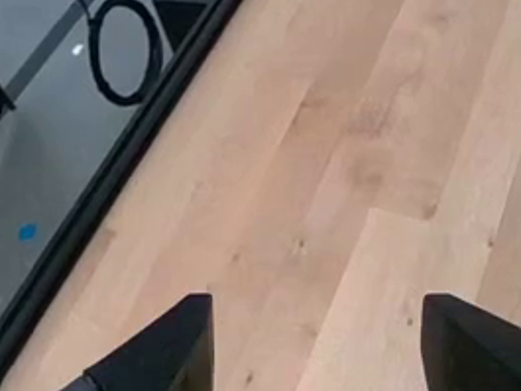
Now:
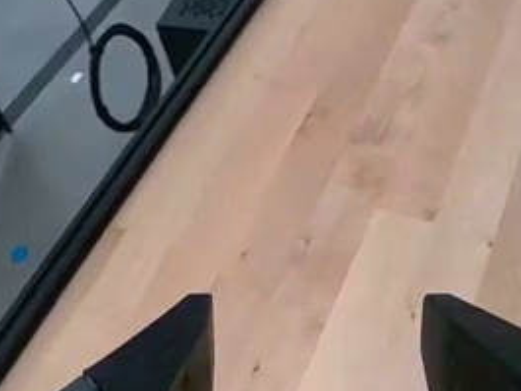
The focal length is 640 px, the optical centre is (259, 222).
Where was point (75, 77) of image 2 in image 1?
[76, 49]
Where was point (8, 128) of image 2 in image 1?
[11, 105]
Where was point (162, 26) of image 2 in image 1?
[158, 0]
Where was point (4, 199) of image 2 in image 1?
[9, 177]
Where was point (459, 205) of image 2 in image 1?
[459, 201]
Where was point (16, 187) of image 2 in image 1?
[20, 165]
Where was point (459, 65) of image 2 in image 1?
[460, 48]
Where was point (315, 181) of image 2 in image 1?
[310, 177]
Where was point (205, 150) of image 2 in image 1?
[196, 145]
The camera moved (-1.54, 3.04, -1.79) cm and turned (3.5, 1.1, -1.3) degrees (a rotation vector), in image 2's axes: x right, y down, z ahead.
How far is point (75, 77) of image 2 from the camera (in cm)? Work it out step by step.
Same point in image 1: (76, 49)
Lens distortion: small
Corrected for the turn = (76, 49) rotated by (-3.5, -1.1, 1.3) degrees = (69, 85)
Parallax in y = 85 - 77 = 8 px, too small to triangulate
Estimated depth ≈ 202.4 cm
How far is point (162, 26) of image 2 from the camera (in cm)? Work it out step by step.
Same point in image 1: (158, 0)
Lens distortion: small
Corrected for the turn = (158, 0) rotated by (-3.5, -1.1, 1.3) degrees = (152, 40)
Parallax in y = 40 - 26 = 14 px
Pixels from centre = 40 - 222 = -182 px
Depth = (focal length × move down - pixels from centre × move ahead) / parallax = (640 × 3.04 - (-182) × (-1.79)) / 14 = (1945.6 - 325.78) / 14 = 1619.82 / 14 = 115.7 cm
